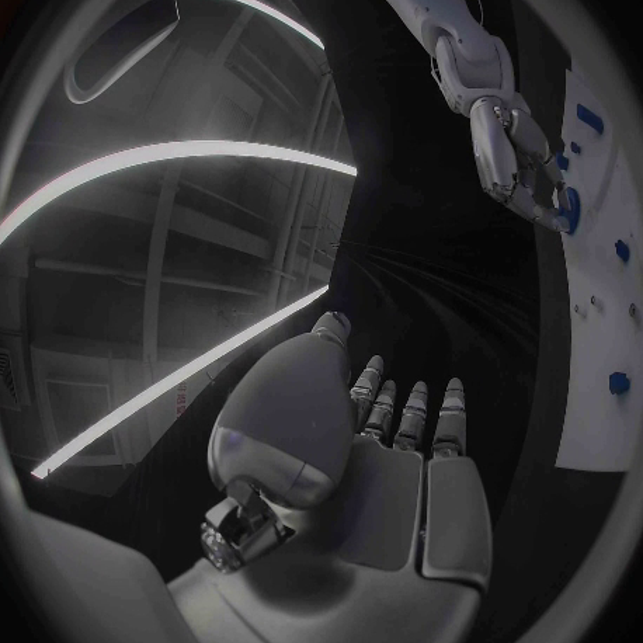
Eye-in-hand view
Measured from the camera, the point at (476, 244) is 2.6 ft away.
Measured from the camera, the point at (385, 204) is 4.1 ft away.
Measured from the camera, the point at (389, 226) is 4.0 ft away.
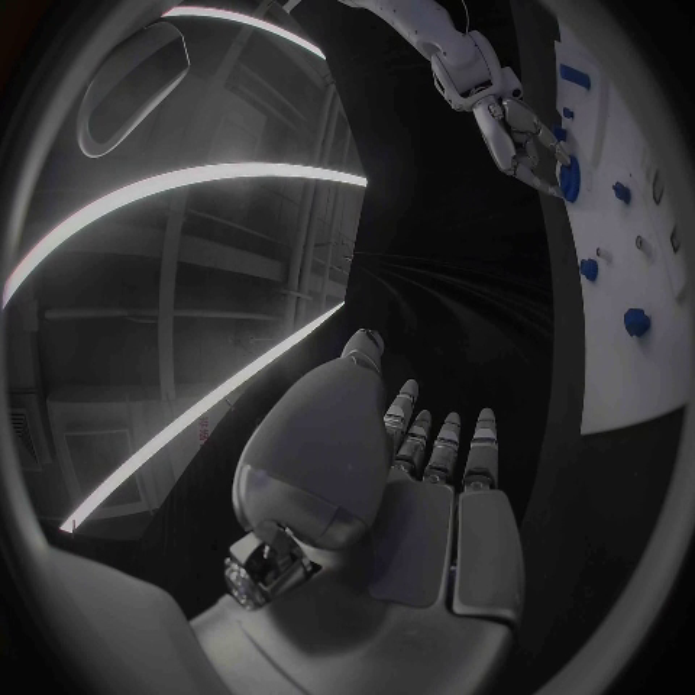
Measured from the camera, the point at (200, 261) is 5.0 ft away.
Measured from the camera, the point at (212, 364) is 6.9 ft away.
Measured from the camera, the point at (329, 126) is 6.9 ft away.
